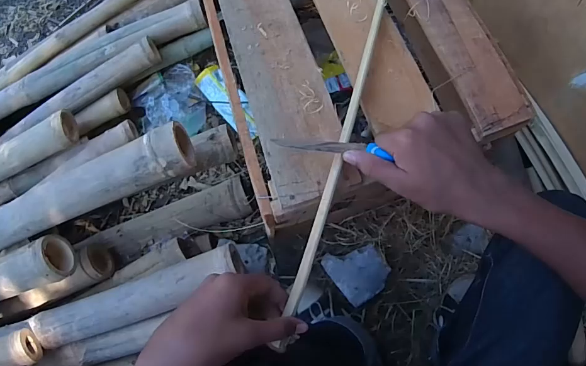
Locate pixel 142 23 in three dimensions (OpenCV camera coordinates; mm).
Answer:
(-364, -373, 817)

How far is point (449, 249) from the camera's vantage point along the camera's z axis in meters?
0.718

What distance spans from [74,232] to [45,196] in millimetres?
365

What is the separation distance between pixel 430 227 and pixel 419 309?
18.0 cm

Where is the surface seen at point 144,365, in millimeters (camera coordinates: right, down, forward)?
(-111, 144, 257)

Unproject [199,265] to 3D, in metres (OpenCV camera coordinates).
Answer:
(-0.147, 0.134, 0.597)

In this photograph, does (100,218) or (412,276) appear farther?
(100,218)

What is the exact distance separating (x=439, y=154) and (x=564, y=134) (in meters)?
0.576

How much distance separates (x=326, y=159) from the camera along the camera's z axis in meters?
0.394

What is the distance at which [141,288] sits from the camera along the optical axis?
58.3cm

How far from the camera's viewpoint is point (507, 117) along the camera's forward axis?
42.1 centimetres

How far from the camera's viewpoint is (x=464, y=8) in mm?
465

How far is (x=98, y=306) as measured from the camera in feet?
1.930

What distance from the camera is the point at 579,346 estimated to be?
24.86 inches

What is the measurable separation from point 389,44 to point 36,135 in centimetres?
74.3

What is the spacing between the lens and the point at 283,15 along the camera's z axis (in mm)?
445

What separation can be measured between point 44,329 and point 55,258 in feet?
0.473

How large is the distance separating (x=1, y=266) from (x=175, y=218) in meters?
0.377

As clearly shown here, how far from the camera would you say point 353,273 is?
702mm
